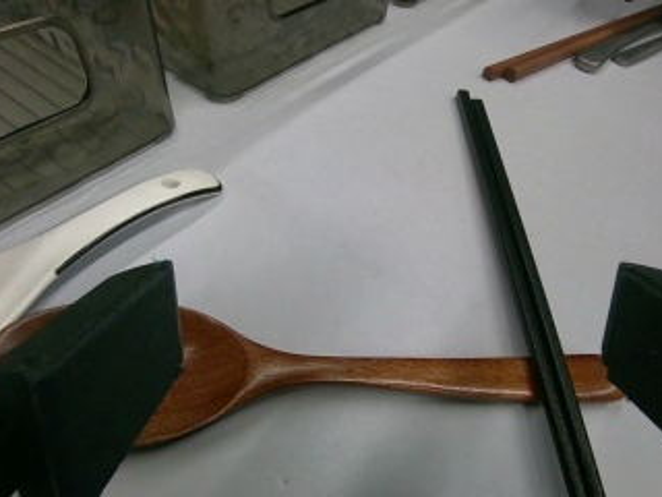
Relative to the camera, the white ceramic spoon at (48, 257) sits at a depth of 0.147 m.
Relative to the camera, the wooden spoon at (327, 373) sits at a depth of 0.133 m.
Relative to the camera, the surface at (404, 388) sits at a depth of 0.135 m.
Relative to the camera, the surface at (476, 272) sits at a depth of 0.174 m.
